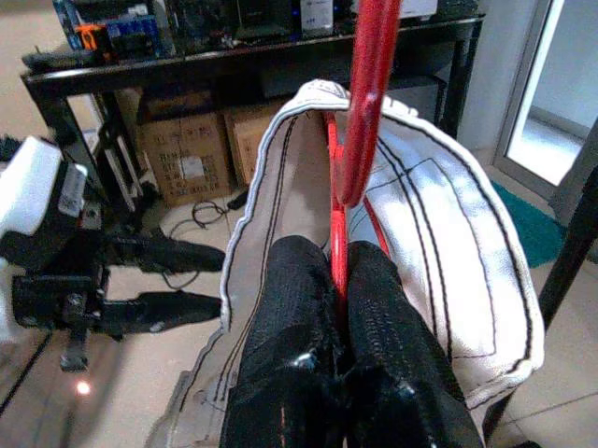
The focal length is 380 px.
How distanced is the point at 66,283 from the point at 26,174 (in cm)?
6.7

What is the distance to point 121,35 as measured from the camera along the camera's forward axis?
105.3cm

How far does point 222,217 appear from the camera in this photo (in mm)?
1359

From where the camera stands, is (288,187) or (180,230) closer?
(288,187)

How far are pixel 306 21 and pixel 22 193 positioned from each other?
3.617 feet

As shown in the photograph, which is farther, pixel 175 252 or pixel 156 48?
pixel 156 48

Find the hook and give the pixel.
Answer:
(366,93)

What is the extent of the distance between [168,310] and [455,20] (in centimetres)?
116.1

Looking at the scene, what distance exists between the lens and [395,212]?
12.6cm

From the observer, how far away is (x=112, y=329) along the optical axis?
0.705 feet

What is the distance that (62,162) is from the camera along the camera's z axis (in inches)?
6.70

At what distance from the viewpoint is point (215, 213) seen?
4.539ft

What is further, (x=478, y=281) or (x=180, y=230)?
(x=180, y=230)

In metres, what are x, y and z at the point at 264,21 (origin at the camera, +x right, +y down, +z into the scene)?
(-0.094, -0.536, 1.009)

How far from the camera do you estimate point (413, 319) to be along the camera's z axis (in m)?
0.066

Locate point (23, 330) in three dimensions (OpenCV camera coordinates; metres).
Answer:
(-0.143, 0.057, 0.194)

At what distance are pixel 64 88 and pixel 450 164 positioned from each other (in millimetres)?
1123

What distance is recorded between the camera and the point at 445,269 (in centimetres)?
11.6
